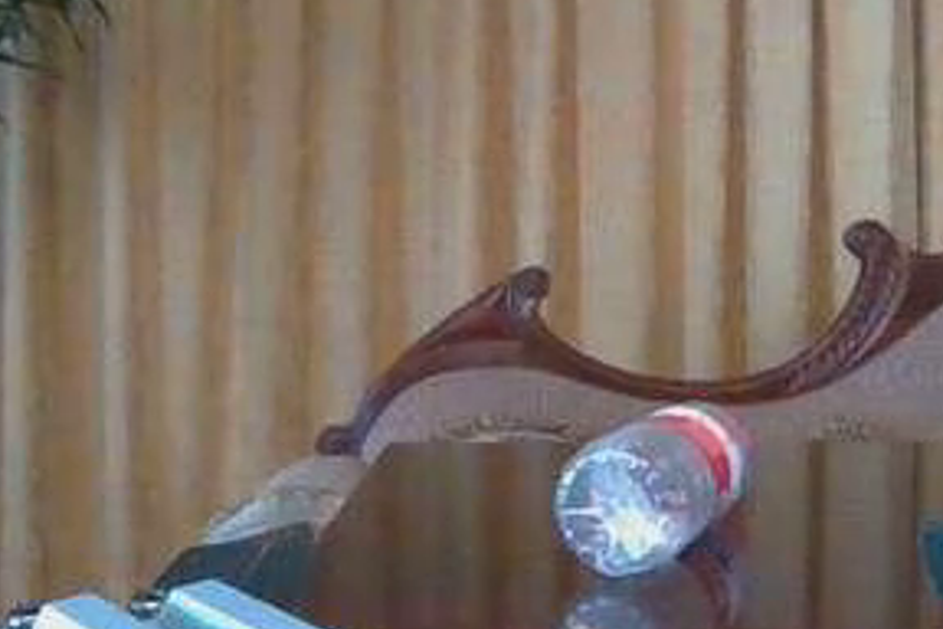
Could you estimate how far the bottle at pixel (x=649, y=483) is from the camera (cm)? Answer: 58.3 cm
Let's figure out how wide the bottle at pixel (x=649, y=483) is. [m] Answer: 0.063 m
